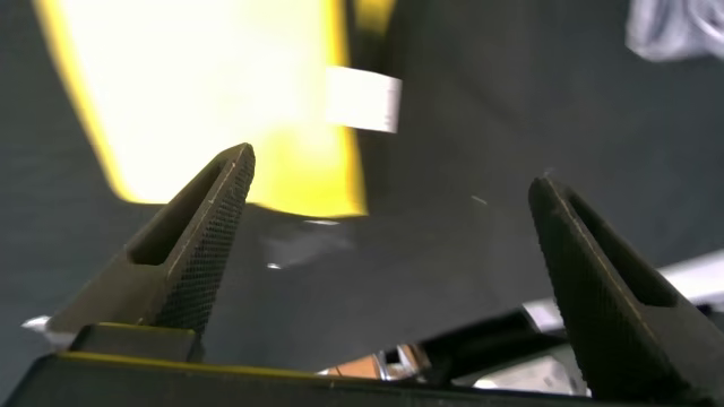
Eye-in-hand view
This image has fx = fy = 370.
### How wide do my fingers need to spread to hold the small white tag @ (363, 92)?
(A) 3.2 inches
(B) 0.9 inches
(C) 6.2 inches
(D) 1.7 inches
D

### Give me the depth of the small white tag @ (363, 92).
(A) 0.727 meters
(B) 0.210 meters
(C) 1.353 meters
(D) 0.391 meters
B

